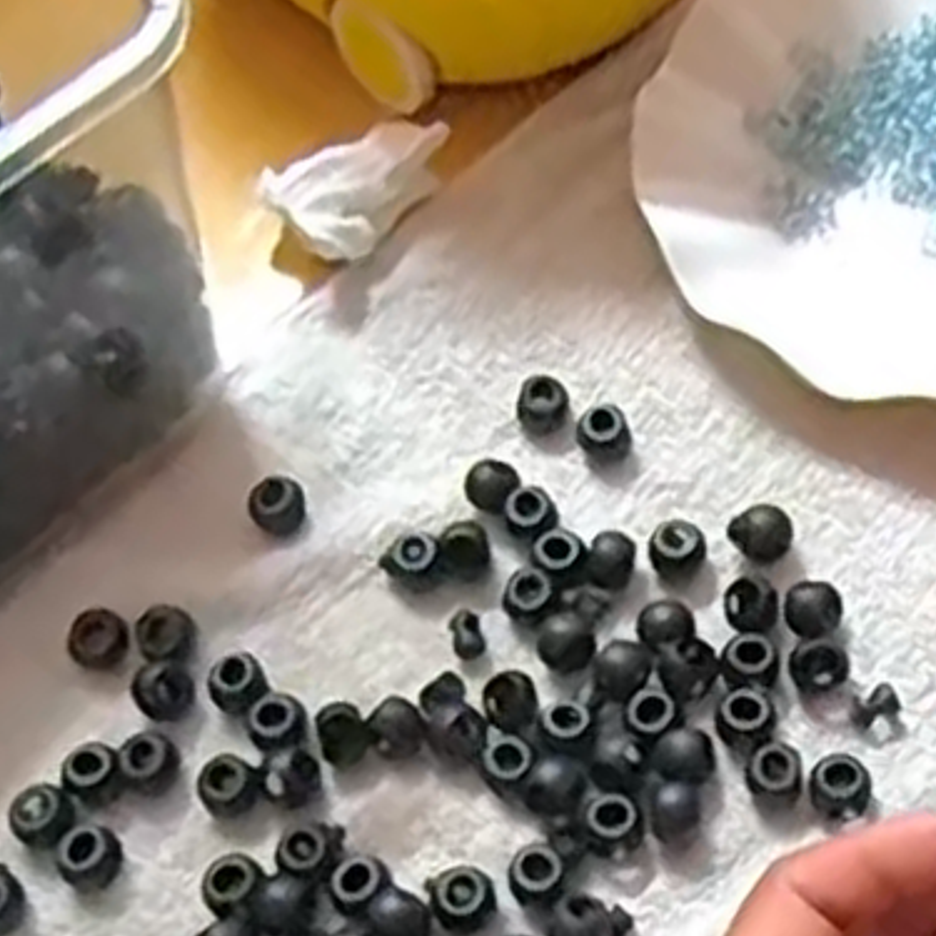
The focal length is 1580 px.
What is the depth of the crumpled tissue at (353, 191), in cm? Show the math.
Opposite edges: (261, 201), (449, 128)
Actual size ≈ 6.1 cm
Size in pixels = √((449 − 261)² + (201 − 128)²) = 202 px
Distance from the camera = focal length × actual size ÷ size in pixels = 1580 × 6.1 ÷ 202 = 47.7 cm
